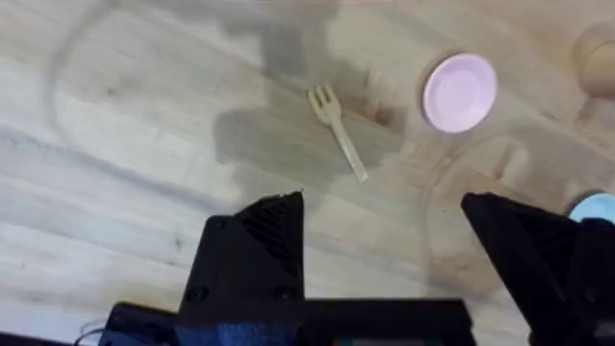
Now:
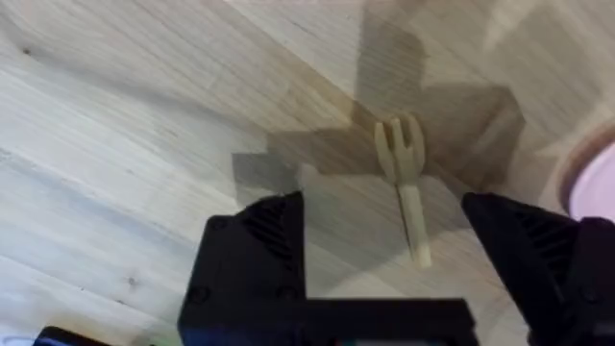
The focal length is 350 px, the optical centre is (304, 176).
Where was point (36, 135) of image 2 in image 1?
[114, 142]
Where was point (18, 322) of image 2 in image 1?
[94, 302]
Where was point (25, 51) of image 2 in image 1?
[109, 91]
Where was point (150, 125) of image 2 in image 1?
[182, 121]
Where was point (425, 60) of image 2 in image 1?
[323, 53]
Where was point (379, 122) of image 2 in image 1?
[310, 92]
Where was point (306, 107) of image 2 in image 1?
[268, 91]
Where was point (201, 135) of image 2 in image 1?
[212, 121]
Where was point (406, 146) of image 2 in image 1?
[328, 102]
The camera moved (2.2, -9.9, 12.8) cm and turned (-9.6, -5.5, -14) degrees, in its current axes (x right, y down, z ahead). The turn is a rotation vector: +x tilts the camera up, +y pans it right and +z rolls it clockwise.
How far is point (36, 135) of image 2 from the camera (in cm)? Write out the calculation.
Match in image 1: (114, 142)
Lens distortion: small
With the camera's turn undone = (114, 142) rotated by (9.6, 5.5, 14) degrees = (169, 43)
Shift in x = 169 − 36 = 133 px
Pixels from centre = 169 − 304 = -135 px
Depth = (focal length × move right − pixels from centre × move ahead) / shift = (350 × 2.2 − (-135) × 12.8) / 133 = (770 − (-1728)) / 133 = 2498 / 133 = 18.8 cm
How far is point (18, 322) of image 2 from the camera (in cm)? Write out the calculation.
Match in image 1: (94, 302)
Lens distortion: small
With the camera's turn undone = (94, 302) rotated by (9.6, 5.5, 14) degrees = (128, 190)
Shift in y = 190 − 322 = -132 px
Pixels from centre = 190 − 176 = 14 px
Depth = (focal length × move down − pixels from centre × move ahead) / shift = (350 × (-9.9) − 14 × 12.8) / (-132) = (-3465 − 179.2) / (-132) = -3644.2 / (-132) = 27.6 cm
